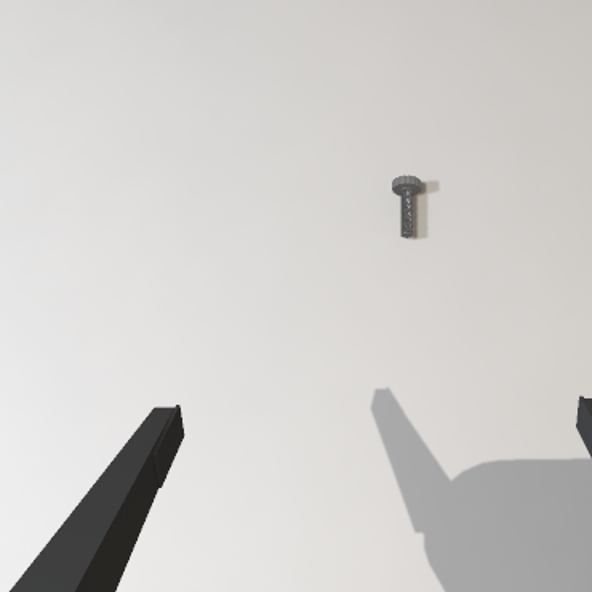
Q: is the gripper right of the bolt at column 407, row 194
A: no
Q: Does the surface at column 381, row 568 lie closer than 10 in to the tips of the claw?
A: yes
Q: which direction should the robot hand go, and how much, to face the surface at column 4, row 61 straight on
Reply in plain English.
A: 8.3 in left and 2.7 in up to line up with the surface at column 4, row 61.
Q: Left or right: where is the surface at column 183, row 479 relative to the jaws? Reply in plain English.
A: left
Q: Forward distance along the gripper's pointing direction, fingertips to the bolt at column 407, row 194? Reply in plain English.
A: 7.2 in along the approach axis.
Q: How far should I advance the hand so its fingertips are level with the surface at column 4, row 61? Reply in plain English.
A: 10.5 in ahead.
